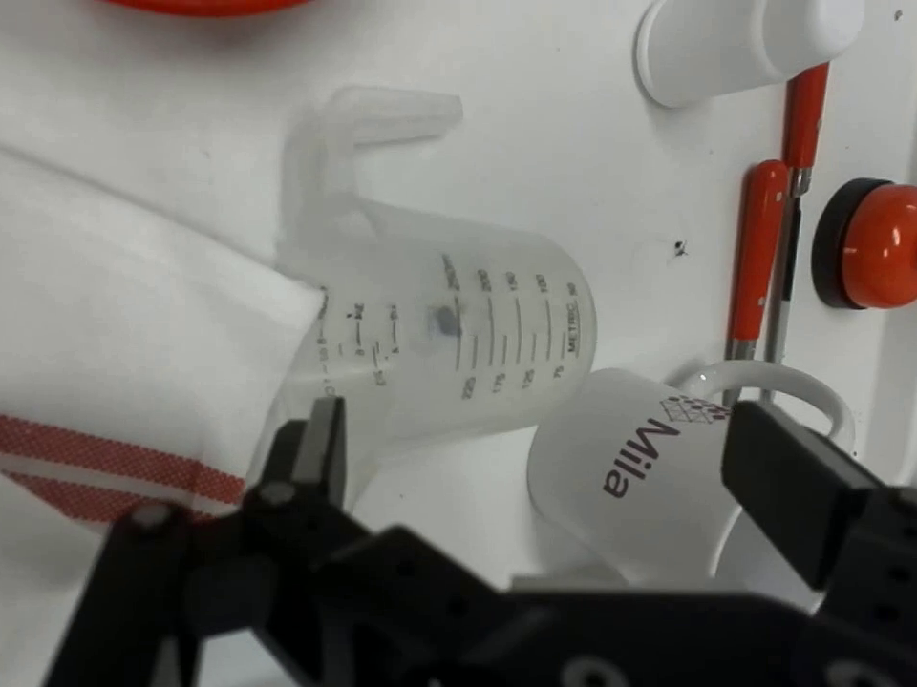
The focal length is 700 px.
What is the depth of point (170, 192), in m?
0.217
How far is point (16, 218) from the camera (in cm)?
19.1
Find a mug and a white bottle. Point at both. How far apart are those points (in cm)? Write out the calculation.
Mug: at (626, 449), depth ≈ 27.5 cm
White bottle: at (719, 46), depth ≈ 26.0 cm
Gap across the image ≈ 15.5 cm
Depth gap = 27.5 - 26.0 = 1.5 cm
Distance = sqrt(gap across the image^2 + depth gap^2) = sqrt(15.5^2 + 1.5^2) = 15.6 cm
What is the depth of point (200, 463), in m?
0.228
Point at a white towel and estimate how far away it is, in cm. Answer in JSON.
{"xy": [49, 321], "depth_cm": 19.9}
